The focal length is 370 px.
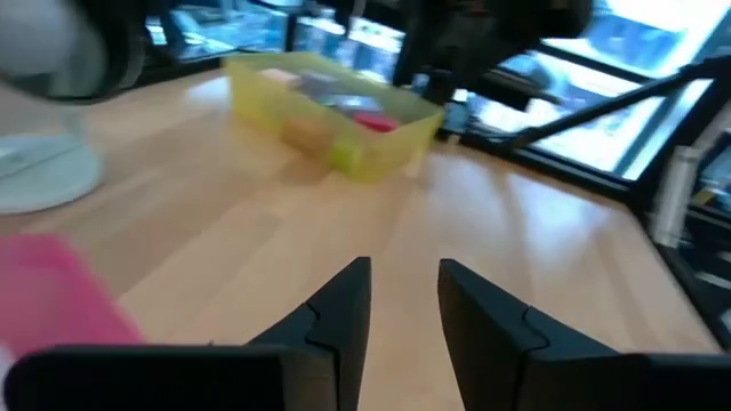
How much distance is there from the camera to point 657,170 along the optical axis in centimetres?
54.8

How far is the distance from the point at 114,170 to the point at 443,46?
32.9 centimetres

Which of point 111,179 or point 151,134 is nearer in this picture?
point 111,179

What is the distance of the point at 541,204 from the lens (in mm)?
521

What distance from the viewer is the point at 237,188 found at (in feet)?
1.19

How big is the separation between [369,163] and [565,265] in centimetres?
24.5

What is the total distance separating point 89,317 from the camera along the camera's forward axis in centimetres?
20.3

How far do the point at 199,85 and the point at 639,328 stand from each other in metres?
0.63

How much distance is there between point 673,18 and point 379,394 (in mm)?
3249

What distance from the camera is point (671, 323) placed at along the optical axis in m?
0.36

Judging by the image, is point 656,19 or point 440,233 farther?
point 656,19

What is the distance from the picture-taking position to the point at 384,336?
26.4cm

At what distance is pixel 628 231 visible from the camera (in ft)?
1.72

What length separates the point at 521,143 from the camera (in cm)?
60.8

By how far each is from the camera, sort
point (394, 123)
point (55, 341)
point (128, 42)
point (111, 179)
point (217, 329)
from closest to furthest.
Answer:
point (55, 341)
point (217, 329)
point (128, 42)
point (111, 179)
point (394, 123)

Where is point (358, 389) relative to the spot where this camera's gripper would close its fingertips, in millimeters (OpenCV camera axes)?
(-13, 23, -25)

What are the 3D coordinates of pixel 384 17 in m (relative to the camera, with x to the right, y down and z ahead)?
(0.040, -0.498, 0.956)

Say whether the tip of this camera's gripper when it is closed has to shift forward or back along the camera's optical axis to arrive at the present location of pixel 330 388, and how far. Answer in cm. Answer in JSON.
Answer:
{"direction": "back", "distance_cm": 5.4}

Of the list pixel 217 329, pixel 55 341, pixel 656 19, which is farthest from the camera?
pixel 656 19

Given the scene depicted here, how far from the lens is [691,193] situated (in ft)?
1.75

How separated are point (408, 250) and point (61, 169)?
306 mm

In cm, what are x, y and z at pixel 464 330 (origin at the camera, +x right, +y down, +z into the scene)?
(2.1, 2.7, 8.2)

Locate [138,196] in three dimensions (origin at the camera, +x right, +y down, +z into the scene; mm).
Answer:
(-198, -11, 316)

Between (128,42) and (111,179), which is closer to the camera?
(128,42)

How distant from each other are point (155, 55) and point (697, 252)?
0.83m

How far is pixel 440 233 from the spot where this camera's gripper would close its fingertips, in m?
0.29

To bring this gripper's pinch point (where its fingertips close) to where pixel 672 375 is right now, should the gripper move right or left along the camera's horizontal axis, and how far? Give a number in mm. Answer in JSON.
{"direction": "right", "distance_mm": 19}
